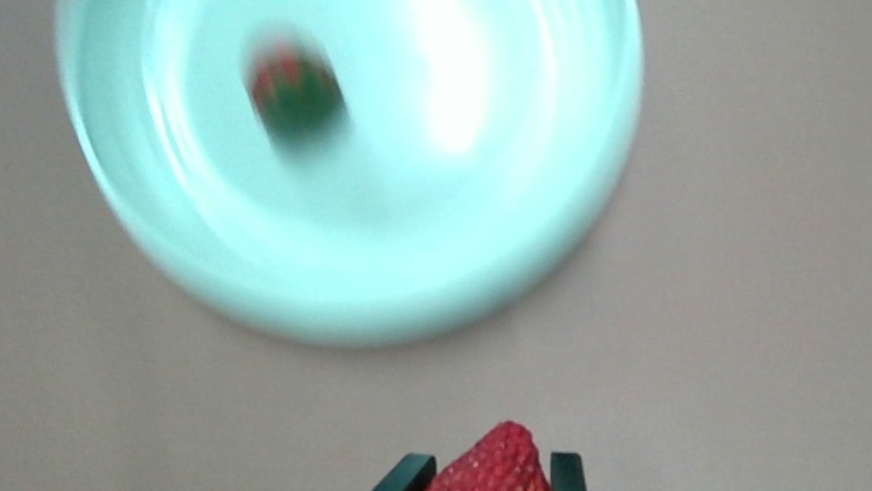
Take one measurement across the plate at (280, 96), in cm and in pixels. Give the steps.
True size ≈ 19.7 cm
Opposite edges: (65, 96), (638, 96)
Apparent size = 638 - 65 = 573 px
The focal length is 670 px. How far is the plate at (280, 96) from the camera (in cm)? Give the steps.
Depth = focal length × true size / apparent size = 670 × 19.7 / 573 = 23.0 cm
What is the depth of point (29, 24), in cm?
25.2
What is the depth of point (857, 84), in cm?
26.1
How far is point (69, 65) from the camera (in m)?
0.225
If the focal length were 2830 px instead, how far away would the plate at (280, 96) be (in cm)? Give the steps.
Depth = focal length × true size / apparent size = 2830 × 19.7 / 573 = 97.3 cm
